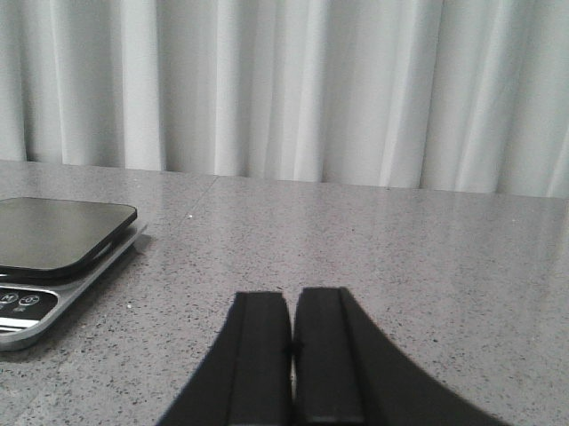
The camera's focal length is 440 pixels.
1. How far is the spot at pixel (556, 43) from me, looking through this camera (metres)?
Approx. 0.651 metres.
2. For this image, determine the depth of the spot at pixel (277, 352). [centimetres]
Approx. 8.0 centimetres.
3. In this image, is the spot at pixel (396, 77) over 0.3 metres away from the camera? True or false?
True.
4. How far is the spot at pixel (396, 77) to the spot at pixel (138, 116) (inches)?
Approx. 16.2 inches.
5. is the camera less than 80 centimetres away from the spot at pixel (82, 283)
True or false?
True.
